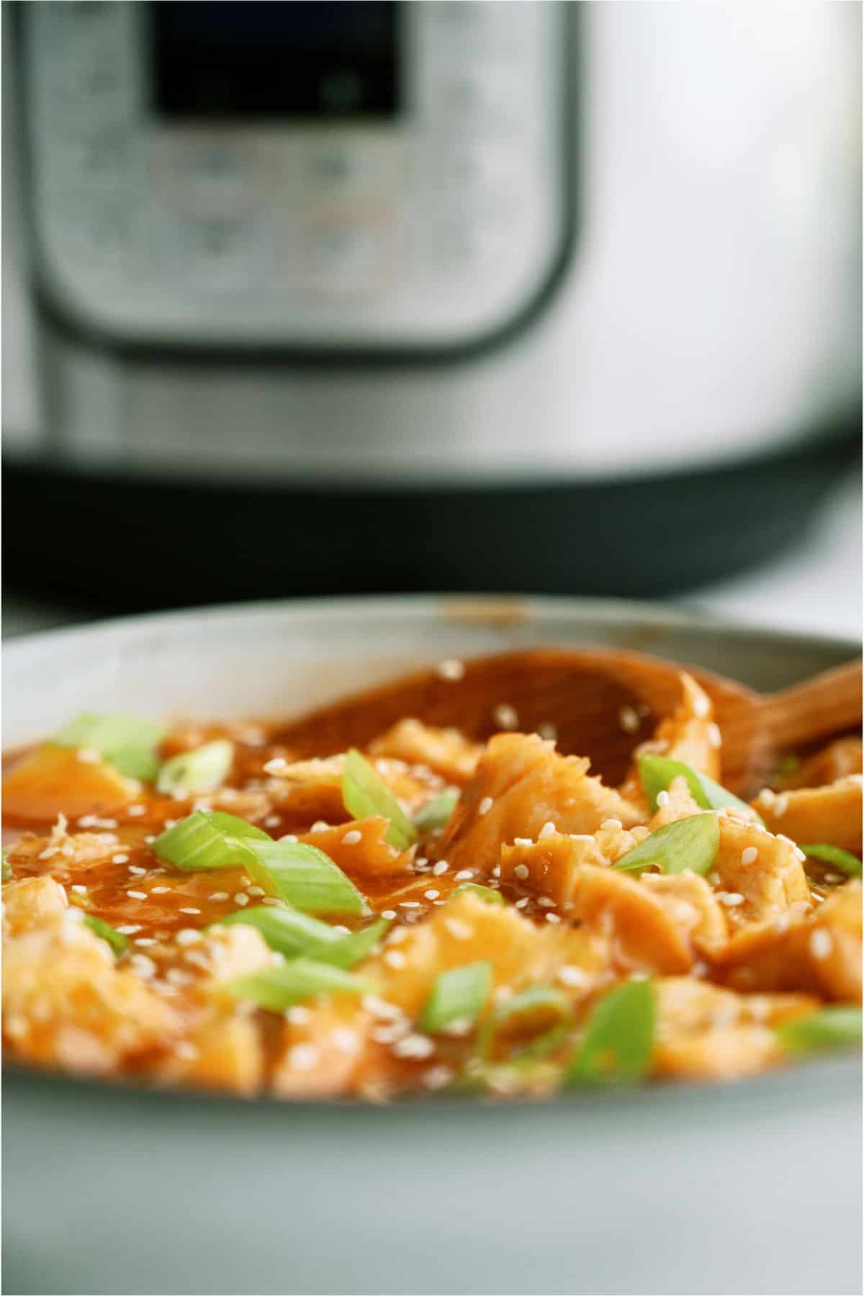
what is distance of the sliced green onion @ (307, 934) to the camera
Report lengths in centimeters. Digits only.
43.5
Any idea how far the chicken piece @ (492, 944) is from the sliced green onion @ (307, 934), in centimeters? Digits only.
3.4
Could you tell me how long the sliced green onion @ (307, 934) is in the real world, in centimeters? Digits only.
2.7
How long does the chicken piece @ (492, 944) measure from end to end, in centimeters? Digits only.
4.2
